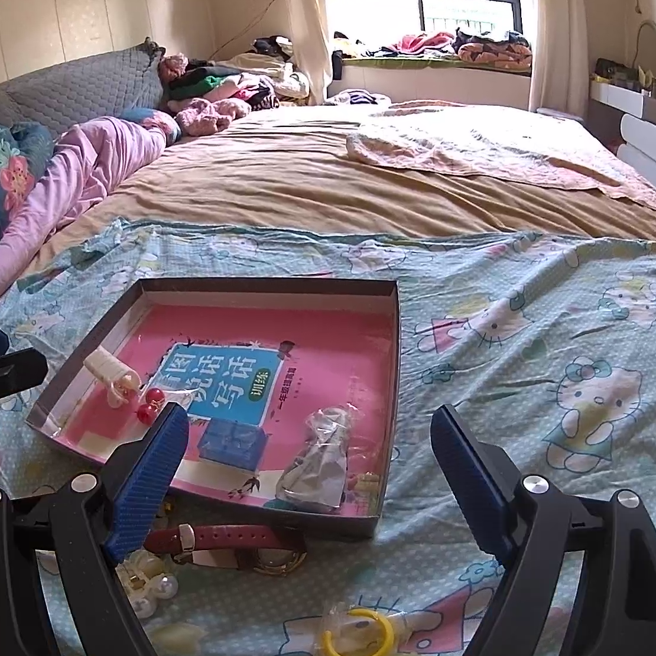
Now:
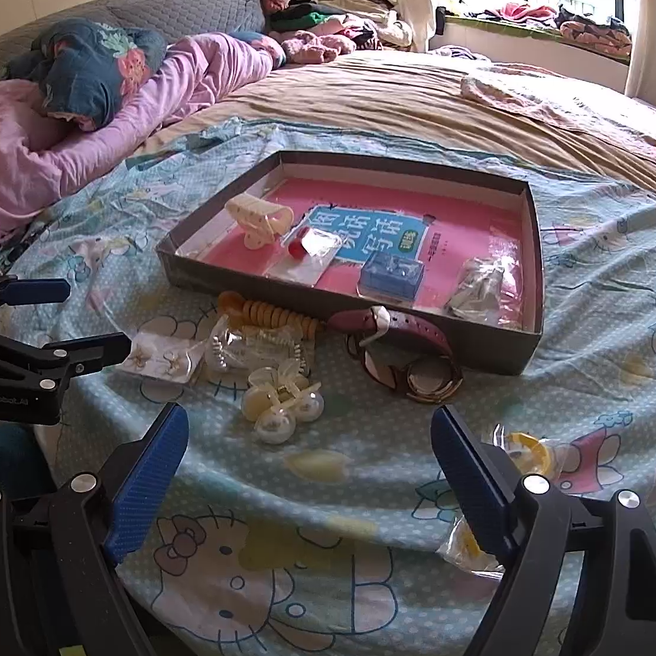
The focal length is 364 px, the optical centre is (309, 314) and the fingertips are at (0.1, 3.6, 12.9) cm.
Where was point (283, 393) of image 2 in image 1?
[137, 581]
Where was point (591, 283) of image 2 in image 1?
[471, 399]
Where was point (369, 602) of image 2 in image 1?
out of view
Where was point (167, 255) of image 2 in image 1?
[35, 429]
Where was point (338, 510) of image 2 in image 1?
out of view
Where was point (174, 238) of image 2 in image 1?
[42, 405]
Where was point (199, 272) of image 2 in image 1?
[62, 449]
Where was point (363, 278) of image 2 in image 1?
[201, 452]
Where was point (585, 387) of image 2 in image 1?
[452, 537]
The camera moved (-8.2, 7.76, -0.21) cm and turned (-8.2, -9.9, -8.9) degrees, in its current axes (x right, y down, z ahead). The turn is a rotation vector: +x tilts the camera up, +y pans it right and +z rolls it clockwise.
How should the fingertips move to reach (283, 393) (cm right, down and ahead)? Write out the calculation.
Match in image 1: (137, 581)
Lens distortion: too large to triangulate
Depth ≈ 19.8 cm
Right of the camera = (x - centre x) · depth / focal length = (283 - 309) · 19.8 / 364 = -1.4 cm
Down from the camera = (y - centre y) · depth / focal length = (393 - 314) · 19.8 / 364 = 4.3 cm
Offset = (right, down, depth) - fingertips = (-1.4, 4.3, 19.8) - (0.1, 3.6, 12.9) = (-1.5, 0.7, 6.9) cm
Between the fingers? no
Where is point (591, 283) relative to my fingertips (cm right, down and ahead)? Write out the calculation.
Match in image 1: (471, 399)
Lens distortion: too large to triangulate
Depth ≈ 23.6 cm
Right of the camera ≈ 23.7 cm
Down from the camera ≈ -2.6 cm
Offset = (right, down, depth) - fingertips = (23.7, -2.6, 23.6) - (0.1, 3.6, 12.9) = (23.6, -6.2, 10.7) cm
Between the fingers? no
